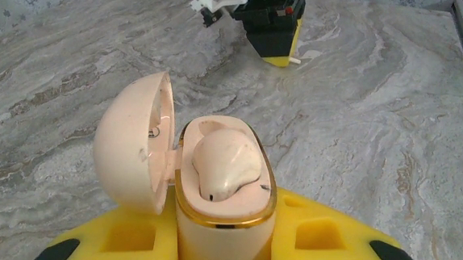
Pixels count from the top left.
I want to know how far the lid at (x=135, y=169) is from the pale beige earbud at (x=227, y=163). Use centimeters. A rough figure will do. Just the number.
2
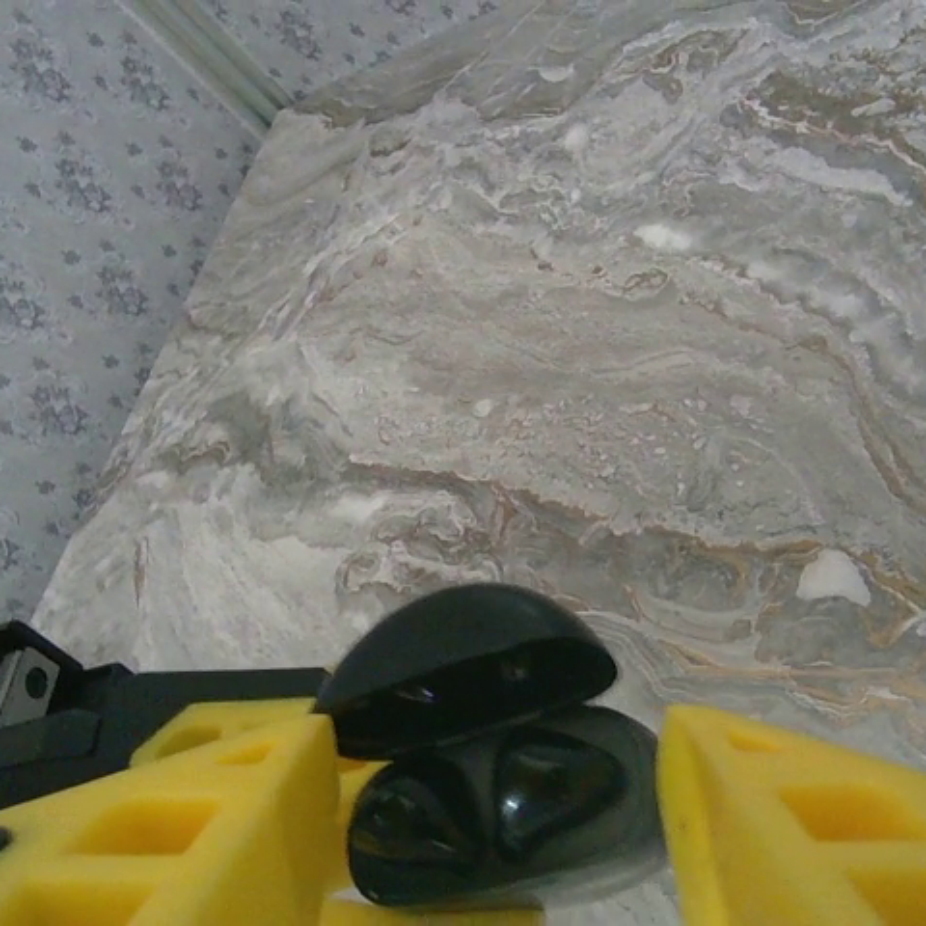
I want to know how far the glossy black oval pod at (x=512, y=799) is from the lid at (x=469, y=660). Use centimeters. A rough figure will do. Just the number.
2
